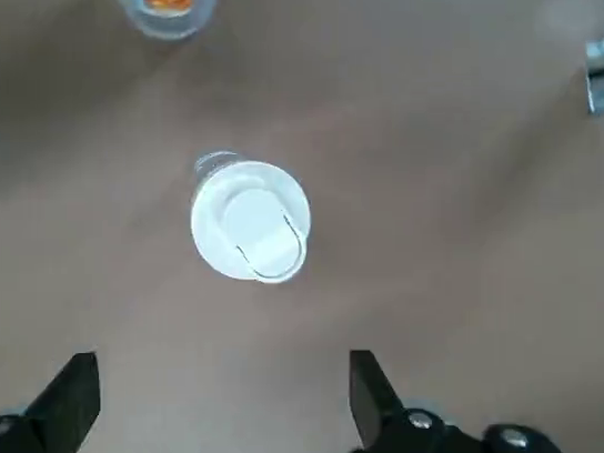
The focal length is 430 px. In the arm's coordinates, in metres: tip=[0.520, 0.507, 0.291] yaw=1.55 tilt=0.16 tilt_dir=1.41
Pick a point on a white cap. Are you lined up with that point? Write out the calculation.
White cap: pixel (251, 219)
Where the gripper would land: (198, 219)
Gap right in the picture ~ 0.014 m
Gap up in the picture ~ 0.044 m
Picture right, in the arm's axes = (cos(yaw), sin(yaw)) = (cos(1.55), sin(1.55)) = (0.021, 1.000)
Picture up, in the arm's axes = (-sin(yaw), cos(yaw)) = (-1.000, 0.021)
Move = gap right * picture right + gap up * picture up = 0.014 * (0.021, 1.000) + 0.044 * (-1.000, 0.021) = (-0.044, 0.015) m
New position = tip + move = (0.520, 0.507) + (-0.044, 0.015) = (0.476, 0.522) m
Distance to move = sqrt((-0.044)**2 + 0.015**2) = 0.046 m
Lined up (within 0.02 m)? 0.046 >= 0.02, so no
